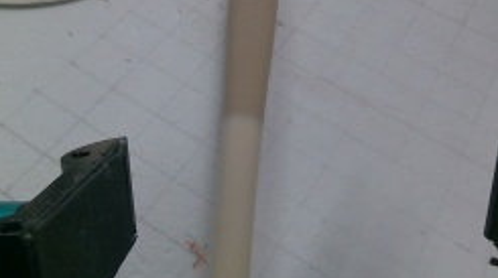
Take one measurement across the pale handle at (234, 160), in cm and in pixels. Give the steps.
Actual span ~ 1.5 cm
Opposite edges: (221, 159), (257, 162)
Apparent span = sqrt((257 - 221)**2 + (162 - 159)**2) = 36 px
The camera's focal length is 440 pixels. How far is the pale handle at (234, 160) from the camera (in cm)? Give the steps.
Depth = focal length * actual span / apparent span = 440 * 1.5 / 36 = 18.3 cm
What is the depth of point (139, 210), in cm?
16.3
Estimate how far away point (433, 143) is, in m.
0.193
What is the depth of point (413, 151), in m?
0.189
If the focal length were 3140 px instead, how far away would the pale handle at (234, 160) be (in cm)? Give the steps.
Depth = focal length * actual span / apparent span = 3140 * 1.5 / 36 = 130.8 cm
